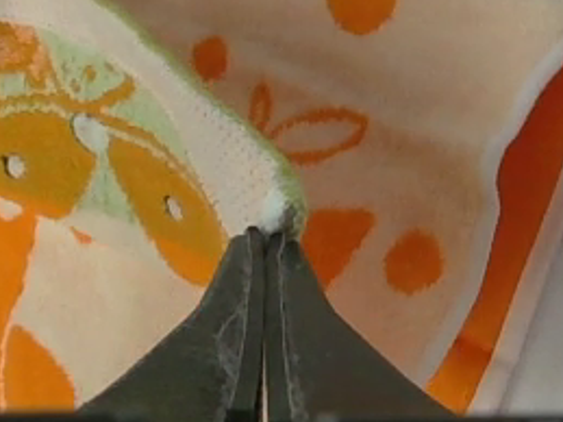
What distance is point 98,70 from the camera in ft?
0.727

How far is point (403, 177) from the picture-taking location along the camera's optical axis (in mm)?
247

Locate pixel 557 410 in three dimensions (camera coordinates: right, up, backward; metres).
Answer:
(0.074, -0.053, -0.231)

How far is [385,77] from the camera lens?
25.6cm

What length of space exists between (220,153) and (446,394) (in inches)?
4.57

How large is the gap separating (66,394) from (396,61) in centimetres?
17.7

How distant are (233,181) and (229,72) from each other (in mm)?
132

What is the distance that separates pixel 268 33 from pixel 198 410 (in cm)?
21.9

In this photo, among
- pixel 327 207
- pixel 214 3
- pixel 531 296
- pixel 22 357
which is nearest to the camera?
pixel 531 296

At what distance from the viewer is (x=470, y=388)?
0.242m

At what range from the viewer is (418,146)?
0.246m

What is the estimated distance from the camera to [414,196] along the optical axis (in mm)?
244

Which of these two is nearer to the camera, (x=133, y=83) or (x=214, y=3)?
(x=133, y=83)

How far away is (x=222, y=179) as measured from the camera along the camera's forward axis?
0.166m

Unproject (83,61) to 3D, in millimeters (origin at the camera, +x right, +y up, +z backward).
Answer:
(-53, 40, -224)

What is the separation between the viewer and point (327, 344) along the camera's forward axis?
98 mm

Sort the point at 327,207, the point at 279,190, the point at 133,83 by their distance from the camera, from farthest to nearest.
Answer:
the point at 327,207 → the point at 133,83 → the point at 279,190

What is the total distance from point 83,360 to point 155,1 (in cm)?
13.7

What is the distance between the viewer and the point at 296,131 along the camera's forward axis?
267 mm

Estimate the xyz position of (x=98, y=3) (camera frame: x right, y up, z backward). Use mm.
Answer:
(-45, 51, -206)

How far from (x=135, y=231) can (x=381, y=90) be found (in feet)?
0.279

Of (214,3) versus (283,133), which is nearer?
(283,133)

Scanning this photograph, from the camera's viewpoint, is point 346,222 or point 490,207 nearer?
point 490,207
